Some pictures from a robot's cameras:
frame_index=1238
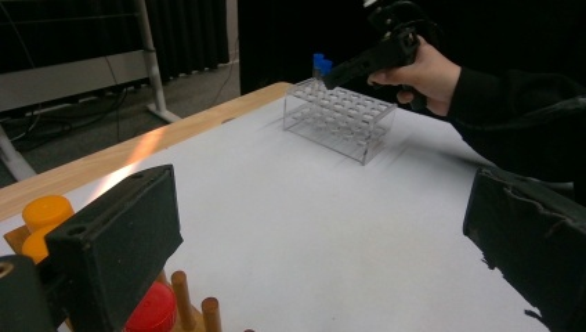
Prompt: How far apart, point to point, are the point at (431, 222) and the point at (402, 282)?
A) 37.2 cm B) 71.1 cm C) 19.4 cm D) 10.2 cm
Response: D

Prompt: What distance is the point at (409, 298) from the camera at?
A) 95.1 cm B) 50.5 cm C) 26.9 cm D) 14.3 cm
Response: C

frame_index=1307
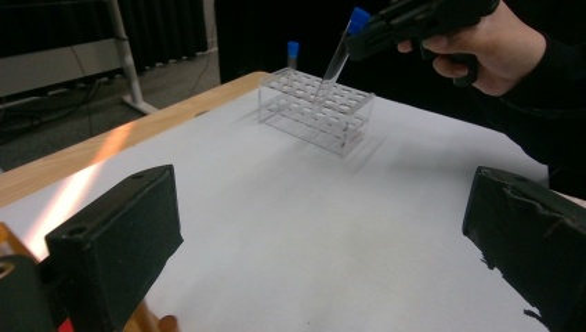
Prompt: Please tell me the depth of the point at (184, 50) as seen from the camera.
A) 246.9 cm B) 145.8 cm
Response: A

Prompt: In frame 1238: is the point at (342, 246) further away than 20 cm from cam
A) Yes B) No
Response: A

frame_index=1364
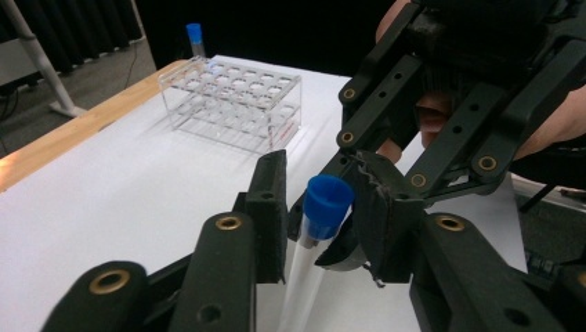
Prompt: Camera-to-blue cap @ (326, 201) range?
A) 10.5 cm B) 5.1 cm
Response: A

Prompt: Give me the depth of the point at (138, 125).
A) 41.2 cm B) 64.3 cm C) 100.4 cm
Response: A

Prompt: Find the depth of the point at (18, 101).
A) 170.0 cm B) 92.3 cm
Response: A

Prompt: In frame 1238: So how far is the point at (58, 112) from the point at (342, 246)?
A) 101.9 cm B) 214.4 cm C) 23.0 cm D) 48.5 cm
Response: B

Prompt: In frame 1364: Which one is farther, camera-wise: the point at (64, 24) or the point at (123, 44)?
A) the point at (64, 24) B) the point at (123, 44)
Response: B

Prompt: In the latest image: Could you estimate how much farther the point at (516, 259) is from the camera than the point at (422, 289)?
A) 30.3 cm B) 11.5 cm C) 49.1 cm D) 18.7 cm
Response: D

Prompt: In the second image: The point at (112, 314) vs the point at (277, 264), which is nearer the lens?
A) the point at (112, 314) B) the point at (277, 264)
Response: A

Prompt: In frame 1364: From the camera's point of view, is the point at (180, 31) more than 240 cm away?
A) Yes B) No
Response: B

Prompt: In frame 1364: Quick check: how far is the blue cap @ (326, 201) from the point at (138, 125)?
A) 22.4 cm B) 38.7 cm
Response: B

